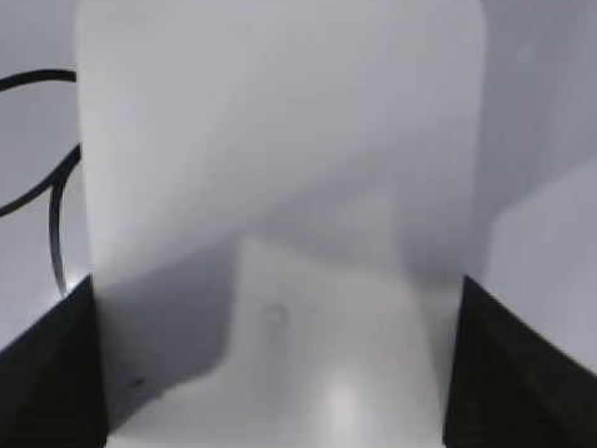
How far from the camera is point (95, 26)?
8.6 cm

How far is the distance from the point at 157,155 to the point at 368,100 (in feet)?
0.108

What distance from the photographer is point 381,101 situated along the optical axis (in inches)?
3.57

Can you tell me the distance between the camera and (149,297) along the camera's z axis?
101mm

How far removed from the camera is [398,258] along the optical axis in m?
0.099

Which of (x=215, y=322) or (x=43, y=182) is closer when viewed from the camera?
(x=215, y=322)

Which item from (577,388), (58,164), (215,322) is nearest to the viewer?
(577,388)

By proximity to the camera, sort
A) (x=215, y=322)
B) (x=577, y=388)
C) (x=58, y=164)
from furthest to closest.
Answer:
(x=58, y=164), (x=215, y=322), (x=577, y=388)

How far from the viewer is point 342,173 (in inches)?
3.71

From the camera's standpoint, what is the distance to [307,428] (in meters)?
0.111

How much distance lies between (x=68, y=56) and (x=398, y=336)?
3.88 inches

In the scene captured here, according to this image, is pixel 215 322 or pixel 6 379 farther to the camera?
pixel 215 322

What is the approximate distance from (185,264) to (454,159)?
0.148 ft

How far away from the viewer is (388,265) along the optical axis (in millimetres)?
100

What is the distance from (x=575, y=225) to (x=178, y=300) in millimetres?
107

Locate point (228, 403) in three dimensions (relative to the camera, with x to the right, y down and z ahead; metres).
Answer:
(-0.012, 0.031, 0.108)

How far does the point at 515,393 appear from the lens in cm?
8.4

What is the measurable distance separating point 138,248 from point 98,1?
0.124 ft

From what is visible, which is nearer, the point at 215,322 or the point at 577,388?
the point at 577,388

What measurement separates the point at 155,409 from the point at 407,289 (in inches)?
1.89

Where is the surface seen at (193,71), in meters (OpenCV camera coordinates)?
(-0.015, -0.022, 0.089)

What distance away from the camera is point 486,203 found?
0.512ft

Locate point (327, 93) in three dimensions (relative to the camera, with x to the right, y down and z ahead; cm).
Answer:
(0.4, -1.9, 9.0)
